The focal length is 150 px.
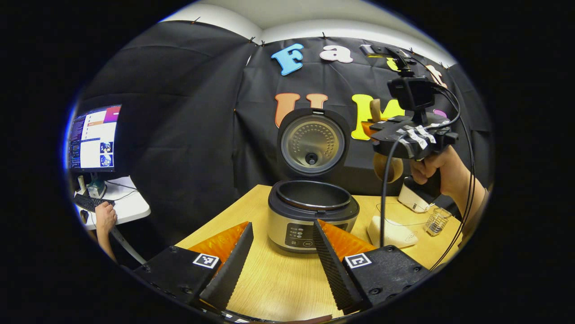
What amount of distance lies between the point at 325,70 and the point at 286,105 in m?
0.388

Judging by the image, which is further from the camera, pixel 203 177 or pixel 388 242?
pixel 203 177

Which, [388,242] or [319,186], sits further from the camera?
[319,186]

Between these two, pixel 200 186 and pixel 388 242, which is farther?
pixel 200 186

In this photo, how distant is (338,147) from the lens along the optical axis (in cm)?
40.7

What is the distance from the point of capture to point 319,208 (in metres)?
0.248

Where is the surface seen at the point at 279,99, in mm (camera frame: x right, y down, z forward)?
(-49, -458, 816)

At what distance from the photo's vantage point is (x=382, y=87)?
573mm

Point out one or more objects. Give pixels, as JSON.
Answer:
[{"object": "monitor", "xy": [91, 139]}, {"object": "small clear glass", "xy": [435, 222]}, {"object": "wooden table", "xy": [278, 283]}, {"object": "brown sleeve", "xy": [472, 224]}, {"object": "keyboard", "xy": [87, 203]}]

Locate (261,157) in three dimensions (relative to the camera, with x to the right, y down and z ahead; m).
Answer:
(-0.158, -0.042, 0.866)

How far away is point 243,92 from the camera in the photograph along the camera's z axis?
2.784 feet

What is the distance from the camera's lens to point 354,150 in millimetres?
702

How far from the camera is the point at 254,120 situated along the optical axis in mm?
840

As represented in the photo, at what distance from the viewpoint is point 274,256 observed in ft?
0.825

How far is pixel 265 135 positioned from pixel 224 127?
0.937ft

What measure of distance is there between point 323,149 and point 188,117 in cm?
74.9

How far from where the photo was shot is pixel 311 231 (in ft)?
0.743

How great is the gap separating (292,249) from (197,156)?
755 millimetres
